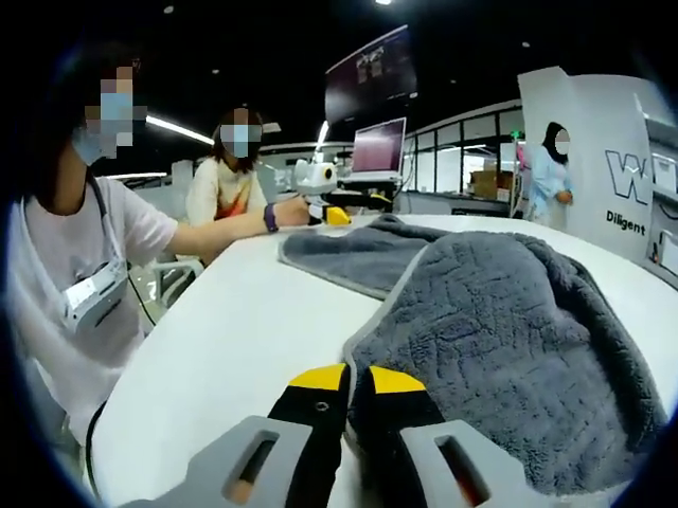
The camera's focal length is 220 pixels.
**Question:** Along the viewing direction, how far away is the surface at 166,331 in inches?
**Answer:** About 5.7 inches.

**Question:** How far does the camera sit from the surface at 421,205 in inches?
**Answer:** About 97.9 inches.

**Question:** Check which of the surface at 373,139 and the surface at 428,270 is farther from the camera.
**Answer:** The surface at 373,139.

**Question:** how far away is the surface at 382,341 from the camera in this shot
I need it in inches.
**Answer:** About 5.3 inches.

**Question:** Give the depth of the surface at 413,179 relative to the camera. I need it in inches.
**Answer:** About 218.7 inches.

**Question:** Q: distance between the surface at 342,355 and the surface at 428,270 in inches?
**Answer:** About 3.4 inches.

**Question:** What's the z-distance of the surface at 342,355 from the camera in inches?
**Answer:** About 5.4 inches.

